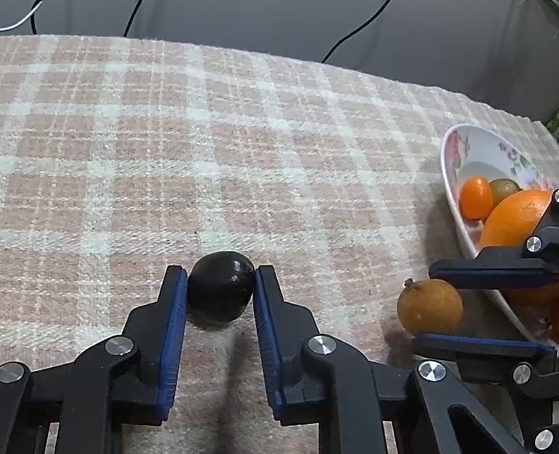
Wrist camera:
> From where this photo was taken, how far away is the plate near [458, 152] (cm)?
22.3 cm.
> From where this photo was taken, how far away is the small green-brown fruit near [506, 186] (cm)?
21.3 cm.
> From where this photo was taken, how far away is point [90, 385] (cm)?
6.3 cm.
> From where this photo was taken, how far away is point [197, 108] (cm)?
18.6 cm.
> From where this photo was taken, how far away is point [421, 150] (cm)?
25.3 cm.
